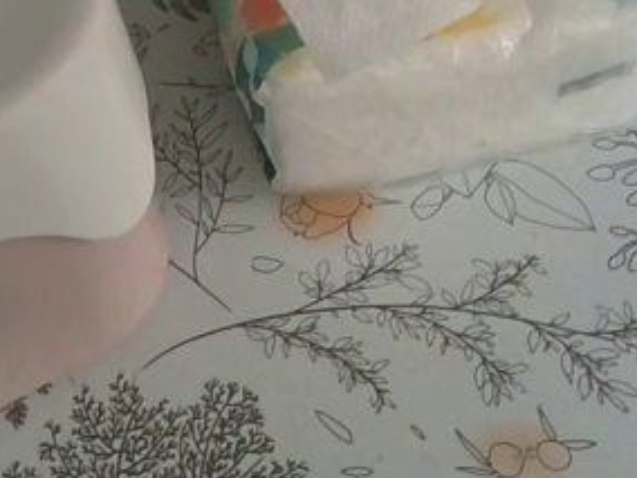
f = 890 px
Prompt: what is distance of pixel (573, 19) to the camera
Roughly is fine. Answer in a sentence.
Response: It's roughly 18 cm from the lens.

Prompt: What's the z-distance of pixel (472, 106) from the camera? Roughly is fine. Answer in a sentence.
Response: It's roughly 19 cm from the lens.

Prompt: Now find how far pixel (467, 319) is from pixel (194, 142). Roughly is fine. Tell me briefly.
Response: Roughly 8 cm in a straight line.

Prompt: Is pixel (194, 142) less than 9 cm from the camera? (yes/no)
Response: no

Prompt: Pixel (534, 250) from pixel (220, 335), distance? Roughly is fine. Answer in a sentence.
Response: It's about 7 cm.

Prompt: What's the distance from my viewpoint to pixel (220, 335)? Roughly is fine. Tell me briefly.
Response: 20 cm or so.

